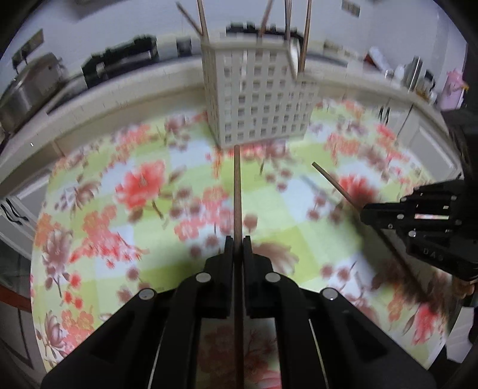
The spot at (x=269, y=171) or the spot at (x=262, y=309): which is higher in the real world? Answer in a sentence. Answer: The spot at (x=262, y=309) is higher.
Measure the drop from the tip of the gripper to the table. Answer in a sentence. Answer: The tips are 4.1cm up.
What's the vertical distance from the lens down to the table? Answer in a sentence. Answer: The camera is at 16.8cm.
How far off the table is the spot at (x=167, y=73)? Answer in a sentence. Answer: It's 9.2cm up.
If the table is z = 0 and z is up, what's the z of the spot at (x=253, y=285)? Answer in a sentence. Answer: Its height is 8.5cm.
